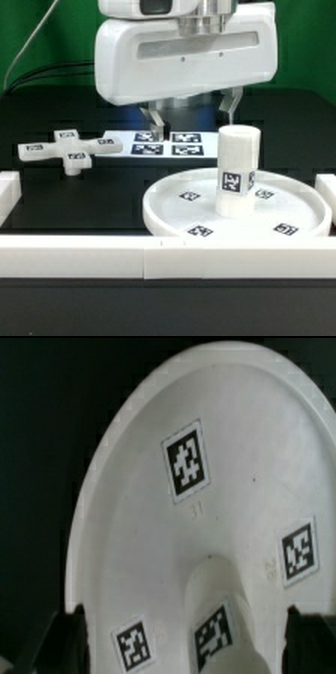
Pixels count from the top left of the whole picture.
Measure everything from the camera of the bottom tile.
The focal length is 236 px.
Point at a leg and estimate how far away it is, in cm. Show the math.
Pixel: (225, 616)
Opposite edges: (186, 622), (249, 614)
Size in the image = √((249 - 186)² + (622 - 614)²) = 64 px
Physical size ≈ 4.0 cm
Distance = focal length × physical size / size in the image = 236 × 4.0 / 64 = 14.8 cm
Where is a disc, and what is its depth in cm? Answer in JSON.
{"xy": [165, 518], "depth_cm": 16.3}
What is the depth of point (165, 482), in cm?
15.8
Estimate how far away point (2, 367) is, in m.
0.142
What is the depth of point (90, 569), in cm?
16.7
